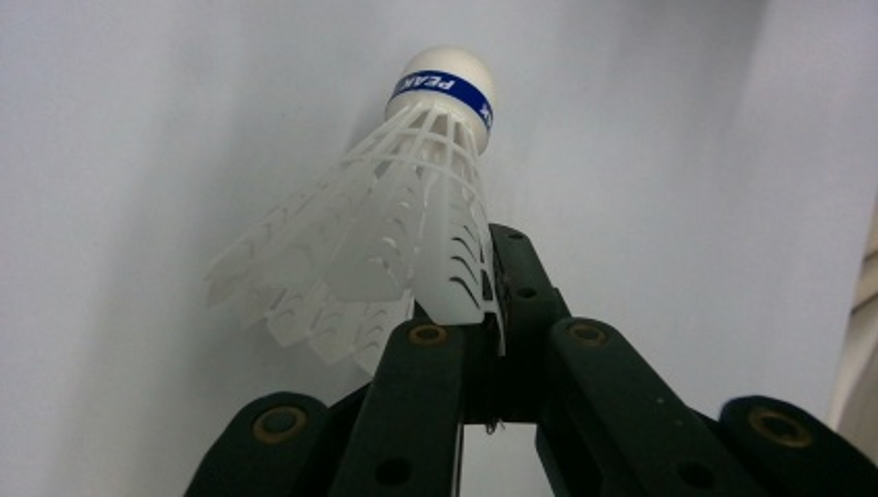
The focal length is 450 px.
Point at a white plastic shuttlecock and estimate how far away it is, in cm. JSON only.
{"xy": [373, 243], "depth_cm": 8.6}
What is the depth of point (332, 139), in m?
0.15
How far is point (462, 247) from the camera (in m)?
0.09
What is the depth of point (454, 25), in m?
0.15
